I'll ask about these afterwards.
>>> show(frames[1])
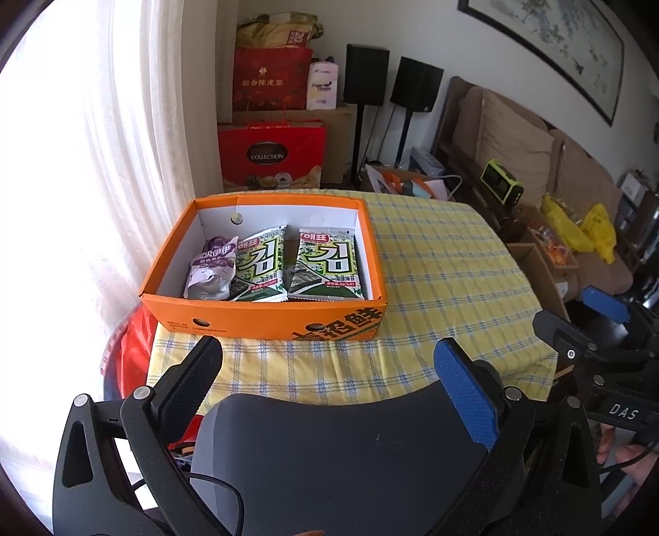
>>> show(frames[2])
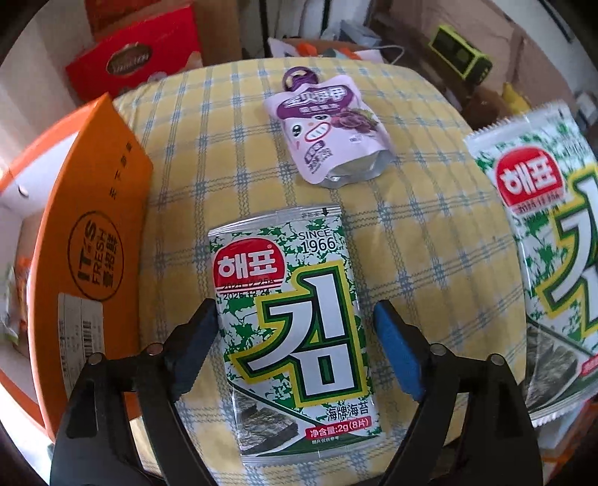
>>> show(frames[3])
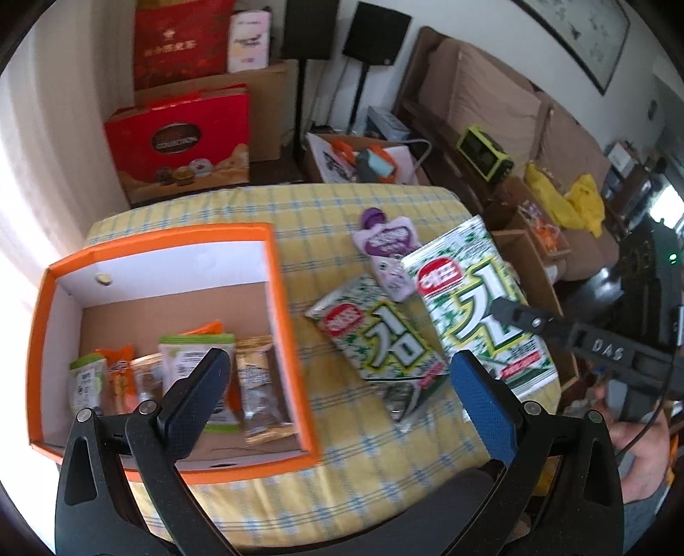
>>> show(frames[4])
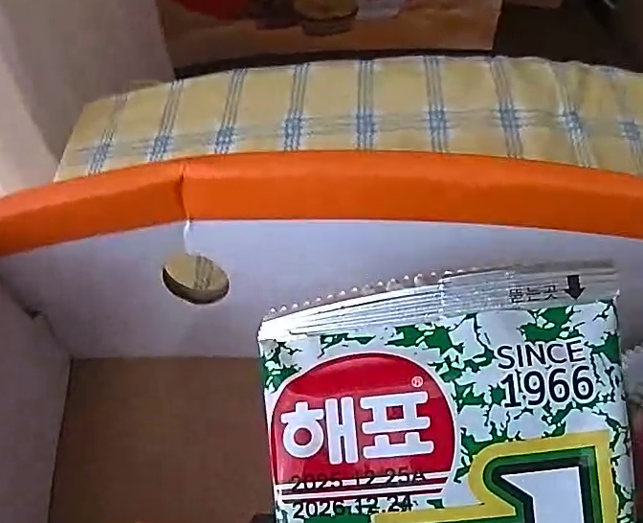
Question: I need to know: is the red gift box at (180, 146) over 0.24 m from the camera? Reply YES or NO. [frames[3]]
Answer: YES

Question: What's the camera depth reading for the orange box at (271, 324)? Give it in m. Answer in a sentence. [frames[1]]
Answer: Judging by eye, the orange box at (271, 324) is 0.235 m from the camera.

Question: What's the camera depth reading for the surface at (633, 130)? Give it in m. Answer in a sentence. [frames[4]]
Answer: The surface at (633, 130) is at a depth of 0.229 m.

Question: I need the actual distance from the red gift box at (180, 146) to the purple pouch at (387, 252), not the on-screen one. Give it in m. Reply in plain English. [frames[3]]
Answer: Straight-line distance, the red gift box at (180, 146) to the purple pouch at (387, 252): 0.495 m.

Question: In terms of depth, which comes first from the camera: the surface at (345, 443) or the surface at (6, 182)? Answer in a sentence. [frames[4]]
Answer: In the depth comparison of the surface at (345, 443) and the surface at (6, 182), the closer one is the surface at (345, 443).

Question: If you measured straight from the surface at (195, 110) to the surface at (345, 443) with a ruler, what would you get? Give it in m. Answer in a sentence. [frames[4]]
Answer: The actual distance between the surface at (195, 110) and the surface at (345, 443) is close to 0.192 m.

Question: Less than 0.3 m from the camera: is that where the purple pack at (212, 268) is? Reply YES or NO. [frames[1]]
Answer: YES

